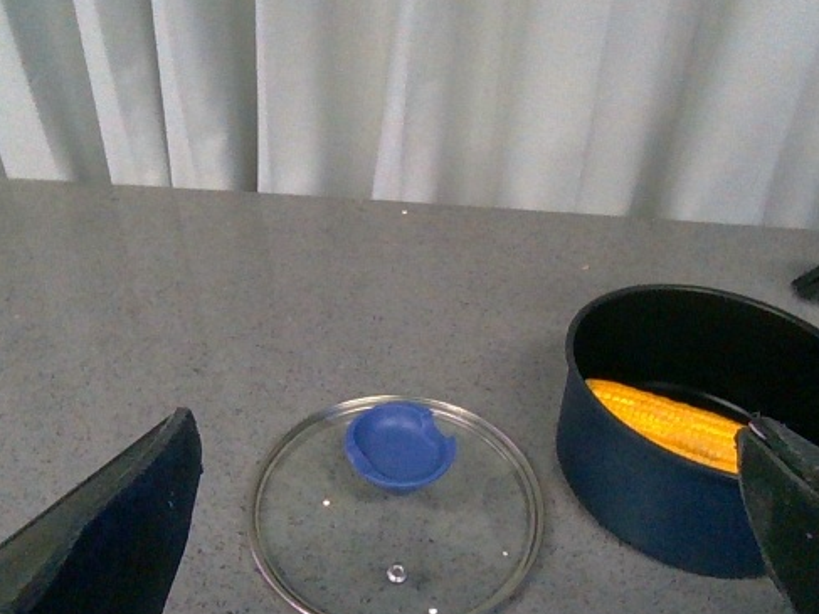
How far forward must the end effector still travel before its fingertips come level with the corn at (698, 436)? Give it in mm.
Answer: 213 mm
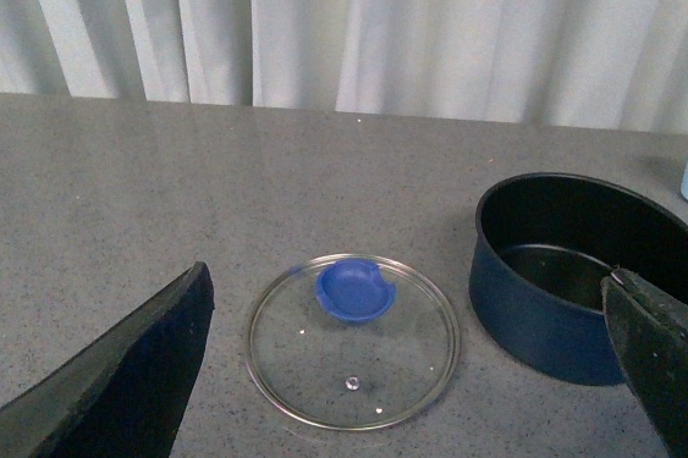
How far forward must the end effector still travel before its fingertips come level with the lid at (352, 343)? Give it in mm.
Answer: 188 mm
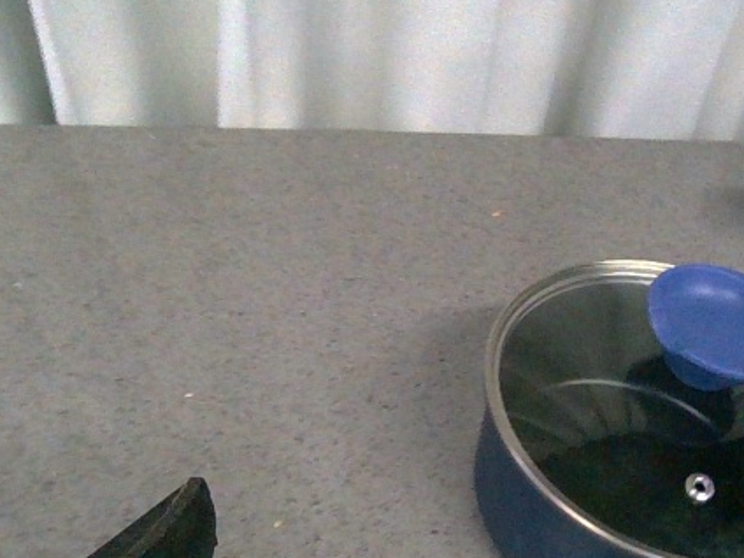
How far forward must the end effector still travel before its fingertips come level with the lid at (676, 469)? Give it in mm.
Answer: 217 mm
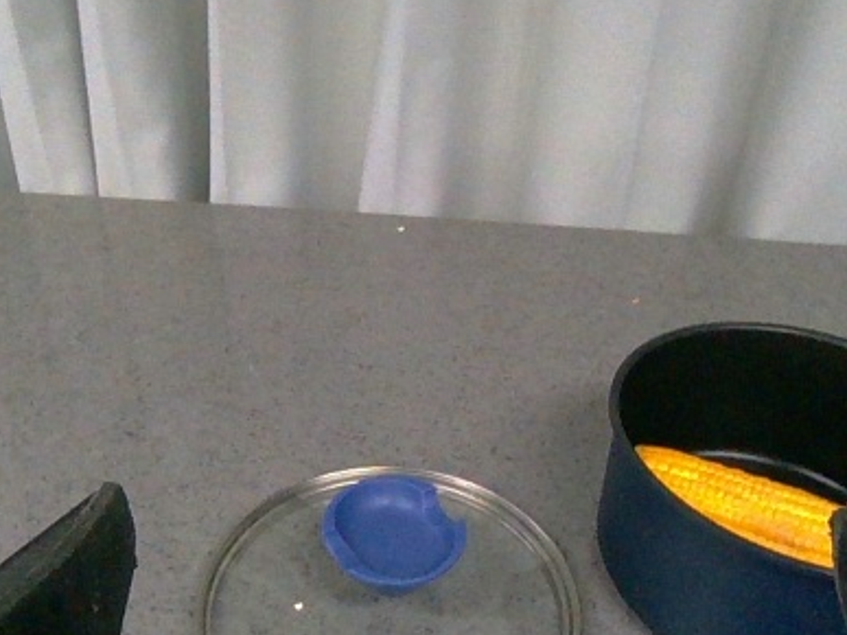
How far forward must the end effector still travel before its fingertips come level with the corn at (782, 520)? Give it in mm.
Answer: 213 mm
